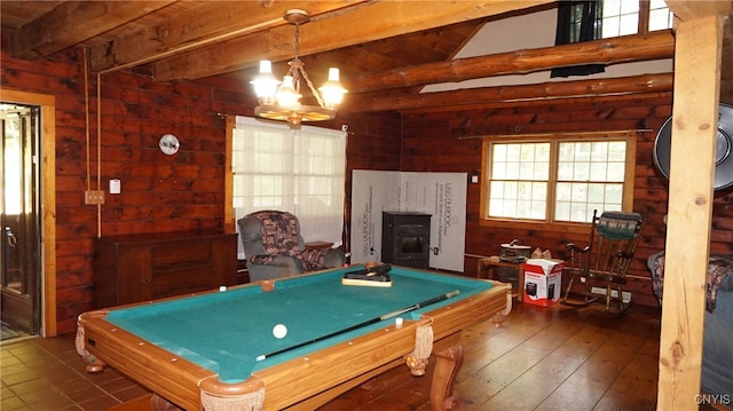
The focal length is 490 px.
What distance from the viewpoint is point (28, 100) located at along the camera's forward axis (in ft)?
13.5

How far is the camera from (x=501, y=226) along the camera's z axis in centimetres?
714

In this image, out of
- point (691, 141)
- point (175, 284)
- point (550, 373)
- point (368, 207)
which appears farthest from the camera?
point (368, 207)

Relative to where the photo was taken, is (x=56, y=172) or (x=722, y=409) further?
(x=56, y=172)

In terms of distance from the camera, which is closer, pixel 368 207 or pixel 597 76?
pixel 597 76

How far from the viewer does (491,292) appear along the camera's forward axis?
10.0 ft

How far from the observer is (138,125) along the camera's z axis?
4812 millimetres

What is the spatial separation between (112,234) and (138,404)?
213cm

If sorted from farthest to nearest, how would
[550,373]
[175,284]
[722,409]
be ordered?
[175,284] → [550,373] → [722,409]

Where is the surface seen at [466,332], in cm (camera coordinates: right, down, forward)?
(96, 121, 467)

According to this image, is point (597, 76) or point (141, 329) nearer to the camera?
point (141, 329)

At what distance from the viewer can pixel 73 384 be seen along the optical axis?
3.39 m

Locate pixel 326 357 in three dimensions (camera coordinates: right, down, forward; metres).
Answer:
(-0.15, 0.58, 1.87)

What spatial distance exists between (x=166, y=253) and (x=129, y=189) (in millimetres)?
848

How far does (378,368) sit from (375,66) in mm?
5330

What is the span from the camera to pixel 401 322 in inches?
90.6

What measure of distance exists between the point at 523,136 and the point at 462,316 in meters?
4.76

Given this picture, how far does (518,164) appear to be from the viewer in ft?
23.3

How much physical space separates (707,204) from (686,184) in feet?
0.36

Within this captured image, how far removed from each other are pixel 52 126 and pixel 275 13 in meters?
2.66

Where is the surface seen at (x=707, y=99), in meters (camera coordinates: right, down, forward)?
(1.40, -0.44, 2.02)

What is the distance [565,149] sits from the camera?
6.68 metres

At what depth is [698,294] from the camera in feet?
6.71
